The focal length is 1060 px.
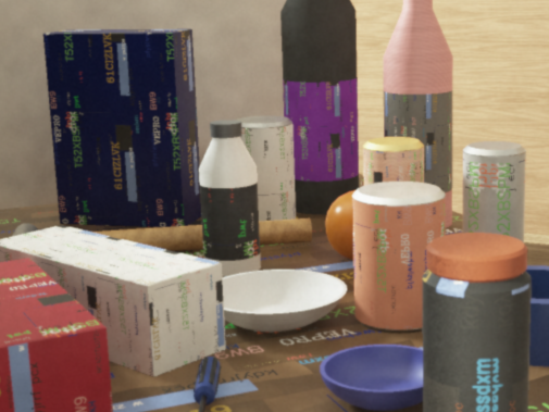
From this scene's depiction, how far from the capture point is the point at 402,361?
2.437ft

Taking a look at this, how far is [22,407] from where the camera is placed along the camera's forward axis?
0.664m

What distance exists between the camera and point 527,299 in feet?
1.962

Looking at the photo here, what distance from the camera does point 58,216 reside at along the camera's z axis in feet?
4.215

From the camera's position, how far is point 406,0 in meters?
1.130

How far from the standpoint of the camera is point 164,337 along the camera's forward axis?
0.773 meters

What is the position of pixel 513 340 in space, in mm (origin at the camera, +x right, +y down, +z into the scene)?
(135, 76, 594)

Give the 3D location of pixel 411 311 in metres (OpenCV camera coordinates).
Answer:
(0.108, 0.083, 0.831)

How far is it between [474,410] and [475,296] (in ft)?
0.225

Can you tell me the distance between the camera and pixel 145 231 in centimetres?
109.8

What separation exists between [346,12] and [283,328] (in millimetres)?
491

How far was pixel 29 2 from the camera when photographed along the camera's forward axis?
1347mm

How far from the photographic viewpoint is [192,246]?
3.615ft

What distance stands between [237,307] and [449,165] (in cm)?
36.2

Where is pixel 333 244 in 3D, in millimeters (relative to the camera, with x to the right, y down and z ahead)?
(57, 37, 1037)
